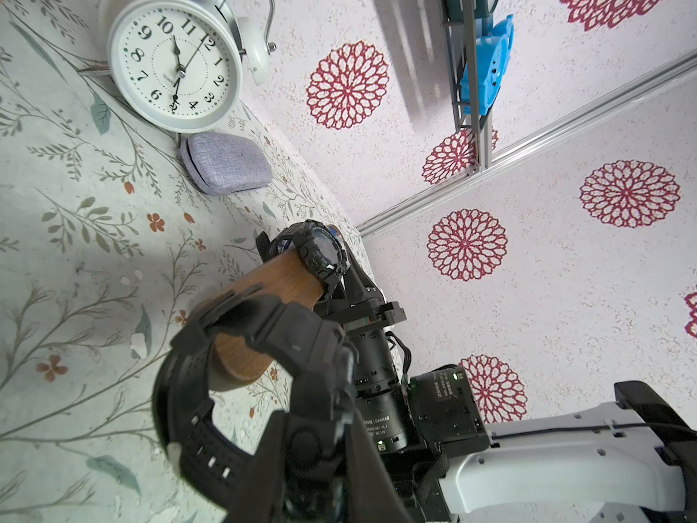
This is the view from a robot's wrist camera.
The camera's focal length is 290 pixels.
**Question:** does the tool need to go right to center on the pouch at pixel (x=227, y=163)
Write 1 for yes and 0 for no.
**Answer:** 0

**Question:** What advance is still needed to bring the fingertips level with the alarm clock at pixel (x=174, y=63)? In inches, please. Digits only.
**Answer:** 8.4

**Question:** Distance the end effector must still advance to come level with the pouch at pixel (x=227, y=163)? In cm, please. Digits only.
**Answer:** 25.0

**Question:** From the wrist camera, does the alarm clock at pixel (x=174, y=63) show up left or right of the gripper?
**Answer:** left

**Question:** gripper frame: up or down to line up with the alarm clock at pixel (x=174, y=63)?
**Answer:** up

